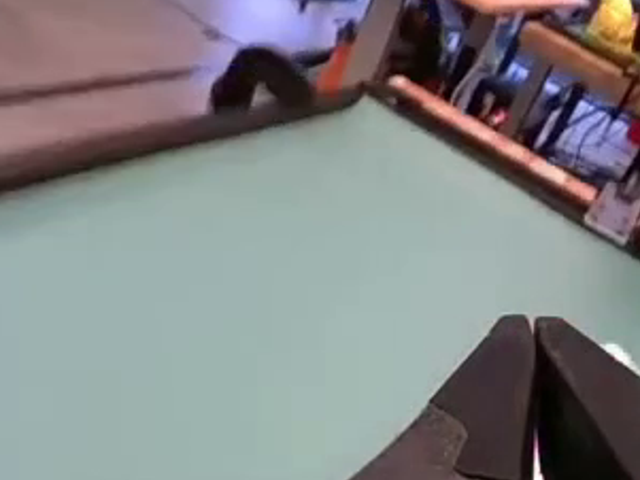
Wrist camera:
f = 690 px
1. the surface at (375, 156) vs the surface at (139, 22), which is further away
the surface at (139, 22)
2. Measure the straight-line distance from the surface at (636, 383) to the surface at (375, 156).
65.9 cm
3. i need the depth for the surface at (307, 238)
54.5 cm
4. I need to know: is the surface at (443, 268) over 130 cm from the camera? Reply YES or NO.
NO
5. What's the range from the camera to the surface at (315, 113)?
74.5 cm
6. Of the two, the surface at (636, 383) and the surface at (135, 400), which one is farther back?
the surface at (135, 400)
7. What is the direct line distance between the surface at (139, 22) and the surface at (315, 113)?
256.9 cm
